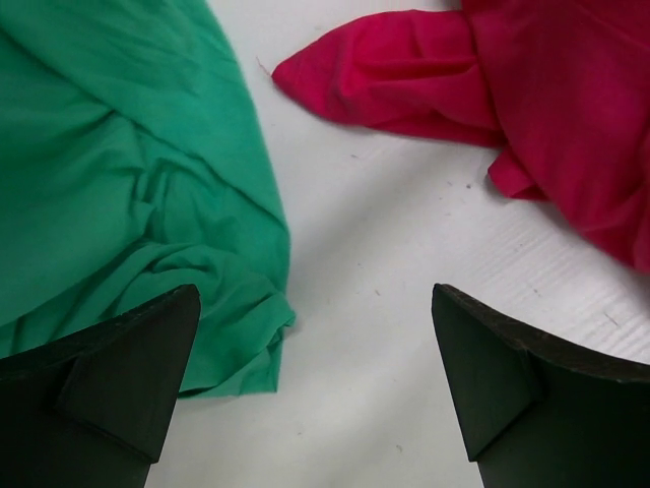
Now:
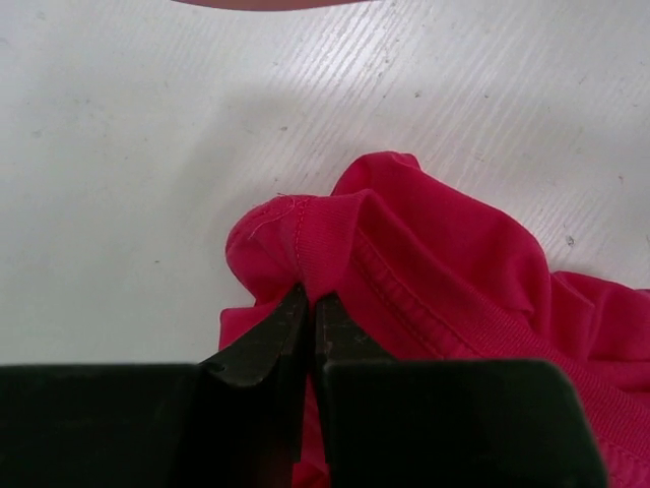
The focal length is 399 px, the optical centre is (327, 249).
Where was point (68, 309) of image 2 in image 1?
out of view
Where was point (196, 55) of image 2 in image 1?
out of view
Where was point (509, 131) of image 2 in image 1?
out of view
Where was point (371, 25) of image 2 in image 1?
out of view
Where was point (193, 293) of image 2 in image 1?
out of view
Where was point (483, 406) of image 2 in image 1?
on the gripper
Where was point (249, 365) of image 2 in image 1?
on the gripper
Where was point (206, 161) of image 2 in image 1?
out of view
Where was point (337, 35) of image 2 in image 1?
out of view
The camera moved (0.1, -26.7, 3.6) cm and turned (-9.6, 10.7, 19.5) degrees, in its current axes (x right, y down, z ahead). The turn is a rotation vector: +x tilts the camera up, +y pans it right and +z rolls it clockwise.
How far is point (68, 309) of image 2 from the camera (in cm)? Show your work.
Same point in image 1: out of view, so can't triangulate
Depth by eye ≈ 18.1 cm
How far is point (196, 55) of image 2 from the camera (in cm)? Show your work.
Same point in image 1: out of view, so can't triangulate
Depth by eye ≈ 16.2 cm
